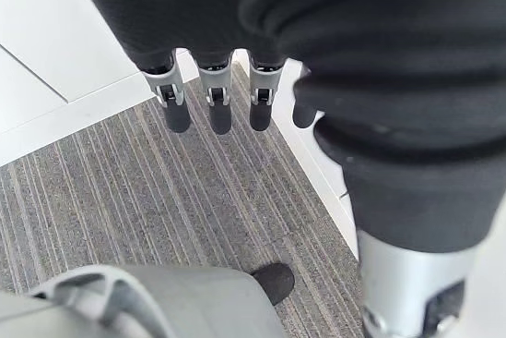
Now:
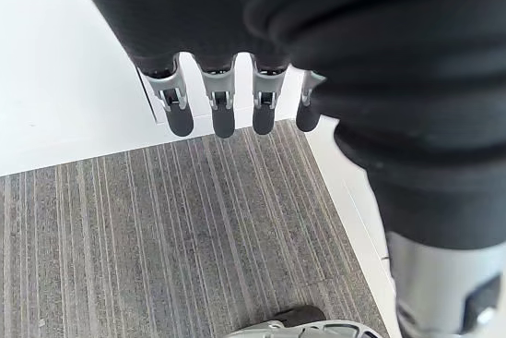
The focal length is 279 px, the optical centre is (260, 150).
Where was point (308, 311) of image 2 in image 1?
[273, 271]
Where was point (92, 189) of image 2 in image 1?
[30, 191]
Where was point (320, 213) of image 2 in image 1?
[276, 163]
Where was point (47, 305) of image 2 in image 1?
hidden
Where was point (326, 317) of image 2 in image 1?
[294, 272]
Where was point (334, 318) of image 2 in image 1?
[304, 271]
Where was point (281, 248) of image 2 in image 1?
[238, 209]
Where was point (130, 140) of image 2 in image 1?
[57, 130]
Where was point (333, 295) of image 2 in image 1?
[300, 248]
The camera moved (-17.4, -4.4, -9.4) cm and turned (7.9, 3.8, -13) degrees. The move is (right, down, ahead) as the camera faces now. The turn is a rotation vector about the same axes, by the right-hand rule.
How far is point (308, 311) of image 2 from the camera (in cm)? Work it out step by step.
Match in image 1: (273, 271)
Lens distortion: small
Corrected for the turn = (273, 271) rotated by (-7.9, -3.8, 13) degrees = (221, 318)
Parallax in x = 221 − 308 = -87 px
Pixels from centre = 221 − 260 = -39 px
Depth = (focal length × move right − pixels from centre × move ahead) ÷ parallax = (279 × (-17.4) − (-39) × (-9.4)) ÷ (-87) = (-4854.6 − 366.6) ÷ (-87) = -5221.2 ÷ (-87) = 60.0 cm
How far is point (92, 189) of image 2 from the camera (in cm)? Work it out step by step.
Match in image 1: (30, 191)
Lens distortion: small
Corrected for the turn = (30, 191) rotated by (-7.9, -3.8, 13) degrees = (-16, 175)
Parallax in x = -16 − 92 = -108 px
Pixels from centre = -16 − 260 = -276 px
Depth = (focal length × move right − pixels from centre × move ahead) ÷ parallax = (279 × (-17.4) − (-276) × (-9.4)) ÷ (-108) = (-4854.6 − 2594.4) ÷ (-108) = -7449 ÷ (-108) = 69.0 cm
